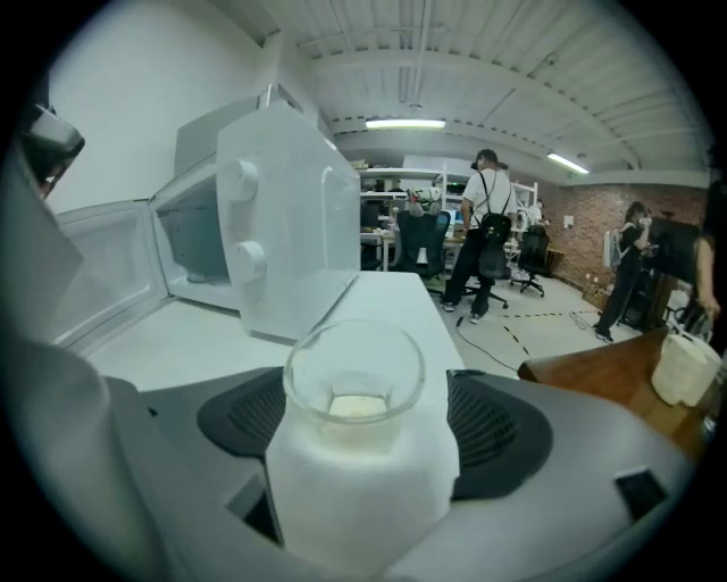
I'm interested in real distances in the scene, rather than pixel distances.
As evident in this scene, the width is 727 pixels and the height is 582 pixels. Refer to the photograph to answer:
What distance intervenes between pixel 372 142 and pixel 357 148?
1.069ft

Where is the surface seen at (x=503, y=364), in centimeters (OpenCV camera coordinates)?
(113.6, 61.1, 109.1)

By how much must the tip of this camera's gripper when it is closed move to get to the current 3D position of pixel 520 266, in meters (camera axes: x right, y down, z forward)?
(2.831, -0.449, 2.318)

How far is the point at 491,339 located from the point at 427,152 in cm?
370.4

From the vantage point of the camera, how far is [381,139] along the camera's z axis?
9.291ft

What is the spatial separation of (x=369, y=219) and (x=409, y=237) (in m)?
1.293

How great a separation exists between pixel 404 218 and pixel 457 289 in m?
0.945

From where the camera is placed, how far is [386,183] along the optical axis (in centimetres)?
301.0

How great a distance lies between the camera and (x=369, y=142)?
2.894 meters

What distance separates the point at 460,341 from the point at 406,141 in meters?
3.713

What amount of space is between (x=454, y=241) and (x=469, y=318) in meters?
0.965

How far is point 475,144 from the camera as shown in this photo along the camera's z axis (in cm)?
249.7

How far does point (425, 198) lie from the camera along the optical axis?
1376 mm

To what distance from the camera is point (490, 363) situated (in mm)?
1126

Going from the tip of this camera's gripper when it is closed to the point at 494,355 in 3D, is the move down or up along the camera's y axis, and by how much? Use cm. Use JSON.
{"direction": "down", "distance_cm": 51.3}

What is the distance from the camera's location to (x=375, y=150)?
3060 mm

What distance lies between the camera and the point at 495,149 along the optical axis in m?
2.384

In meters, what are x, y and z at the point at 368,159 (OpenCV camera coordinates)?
(0.134, -3.090, 3.549)

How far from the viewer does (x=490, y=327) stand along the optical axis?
1.548 meters

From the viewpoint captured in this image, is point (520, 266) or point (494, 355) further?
point (520, 266)

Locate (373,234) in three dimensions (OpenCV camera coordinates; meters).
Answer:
(0.155, -0.827, 2.560)
